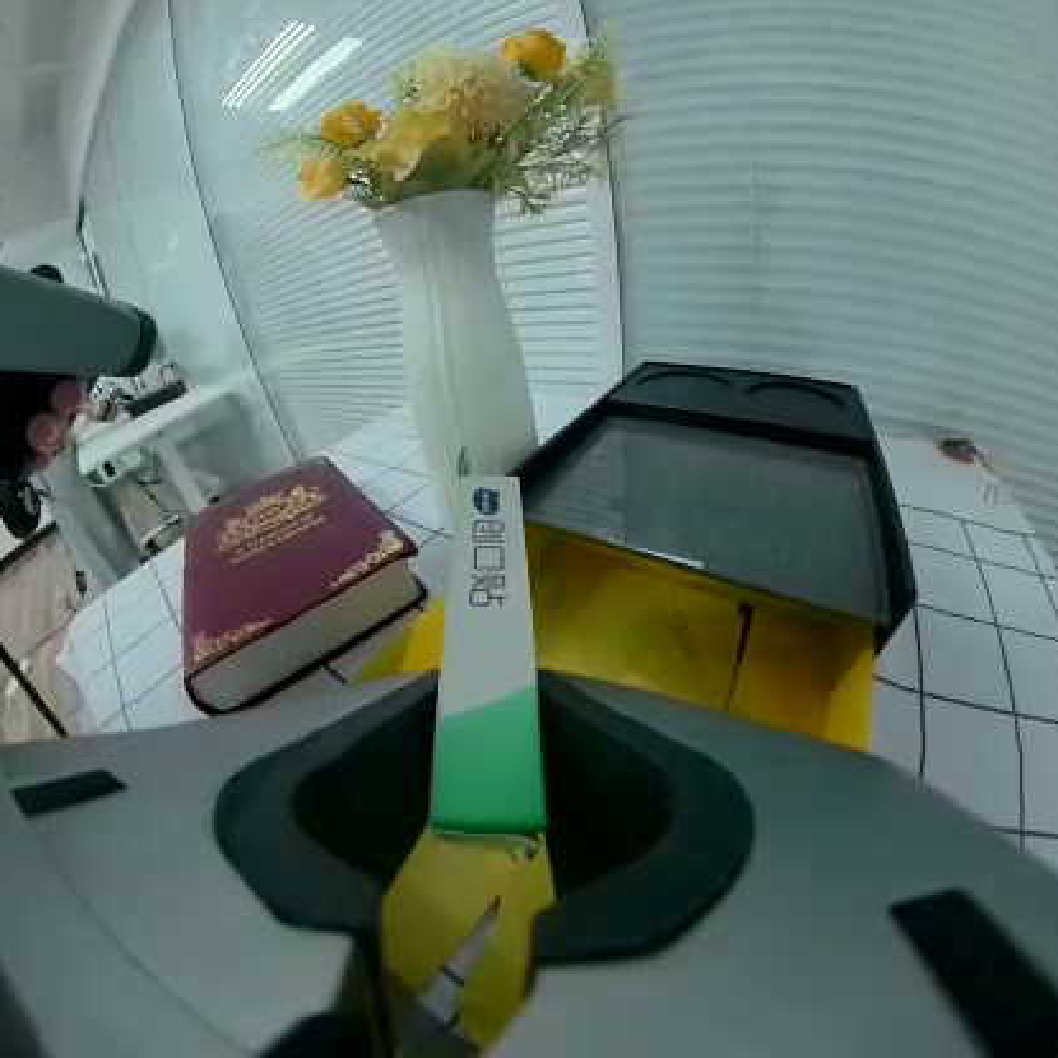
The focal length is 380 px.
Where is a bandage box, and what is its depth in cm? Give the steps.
Position in the image: (490, 651)
Opposite edges: (442, 655), (534, 655)
Apparent size = 534 - 442 = 92 px
Real size ≈ 2.4 cm
Depth = focal length · real size / apparent size = 380 · 2.4 / 92 = 9.9 cm
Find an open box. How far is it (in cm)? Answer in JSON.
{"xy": [687, 641], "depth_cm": 18.8}
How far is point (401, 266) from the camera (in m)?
0.214
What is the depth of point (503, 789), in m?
0.072
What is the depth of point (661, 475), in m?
0.229
